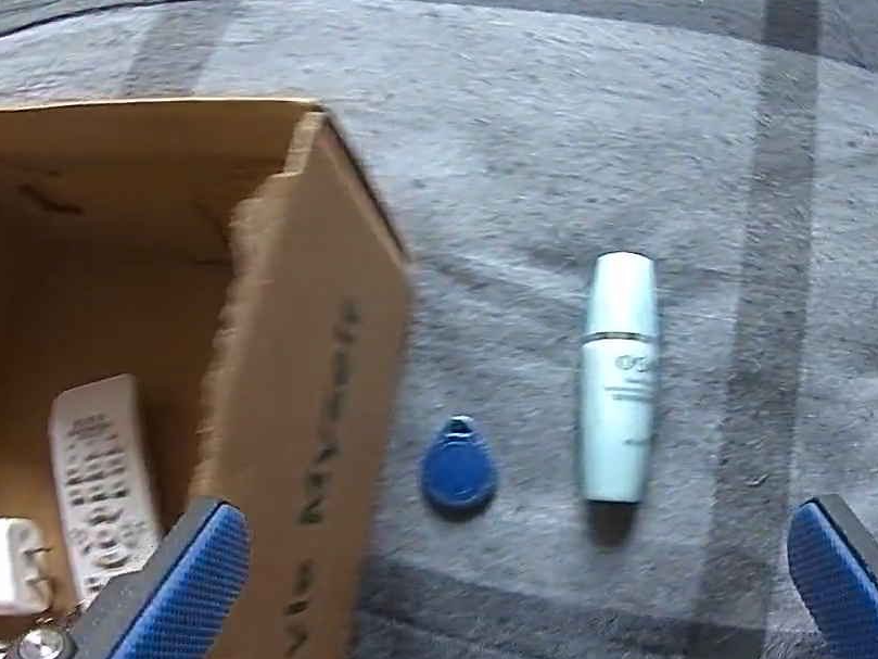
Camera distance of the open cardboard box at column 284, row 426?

15.3 centimeters

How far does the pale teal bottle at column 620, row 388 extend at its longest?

8.8 centimeters

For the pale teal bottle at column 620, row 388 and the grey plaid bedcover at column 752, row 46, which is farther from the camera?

the grey plaid bedcover

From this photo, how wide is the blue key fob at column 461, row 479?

2.8 centimeters

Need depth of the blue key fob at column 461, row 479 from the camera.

23.0 centimeters

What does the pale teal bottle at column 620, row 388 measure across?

2.6 centimeters

